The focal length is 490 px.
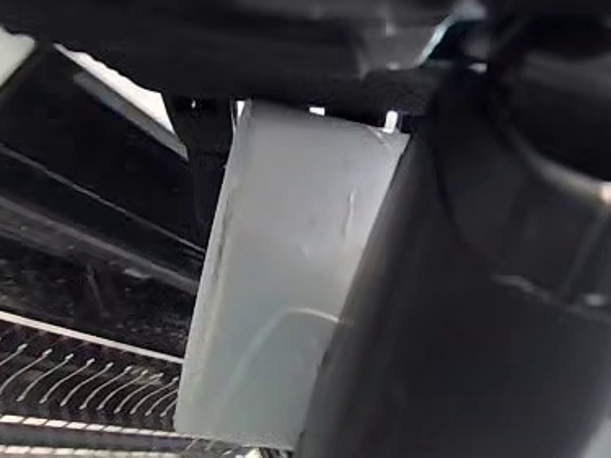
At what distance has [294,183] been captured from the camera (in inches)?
3.65

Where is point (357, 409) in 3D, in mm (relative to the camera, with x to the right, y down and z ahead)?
(7, 25, 69)

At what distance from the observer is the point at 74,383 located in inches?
20.09

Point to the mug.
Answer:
(285, 277)

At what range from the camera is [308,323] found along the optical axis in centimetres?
9.5

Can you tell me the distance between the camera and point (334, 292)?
0.093 metres

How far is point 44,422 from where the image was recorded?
1.685 ft

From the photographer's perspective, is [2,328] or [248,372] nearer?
[248,372]

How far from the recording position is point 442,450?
0.206 ft

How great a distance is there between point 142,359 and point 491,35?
542mm

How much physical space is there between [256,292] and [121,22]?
53 mm

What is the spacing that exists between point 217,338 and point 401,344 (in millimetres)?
45

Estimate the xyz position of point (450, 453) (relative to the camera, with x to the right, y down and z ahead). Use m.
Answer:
(0.019, 0.029, 0.062)

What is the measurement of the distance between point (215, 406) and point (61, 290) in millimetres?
392

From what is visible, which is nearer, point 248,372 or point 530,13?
point 530,13

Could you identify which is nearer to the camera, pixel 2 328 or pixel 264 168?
pixel 264 168

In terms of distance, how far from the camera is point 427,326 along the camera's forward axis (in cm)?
6.0

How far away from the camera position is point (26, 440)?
510 millimetres
